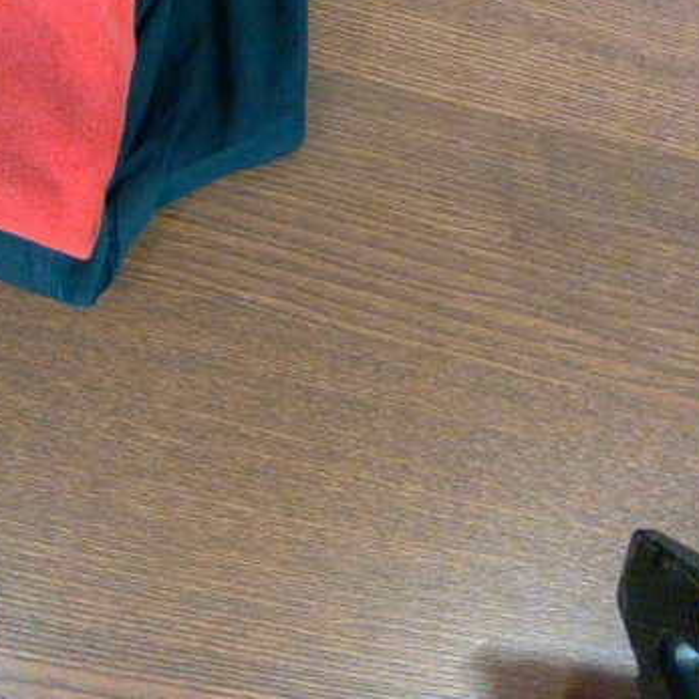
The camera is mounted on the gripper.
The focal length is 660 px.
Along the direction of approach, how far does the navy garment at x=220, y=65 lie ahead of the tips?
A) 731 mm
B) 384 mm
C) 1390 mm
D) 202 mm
D) 202 mm
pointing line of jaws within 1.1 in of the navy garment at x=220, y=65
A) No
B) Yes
A) No
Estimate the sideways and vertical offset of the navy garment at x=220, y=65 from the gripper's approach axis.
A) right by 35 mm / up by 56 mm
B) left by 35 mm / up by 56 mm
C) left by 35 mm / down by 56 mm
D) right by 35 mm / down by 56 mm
B) left by 35 mm / up by 56 mm
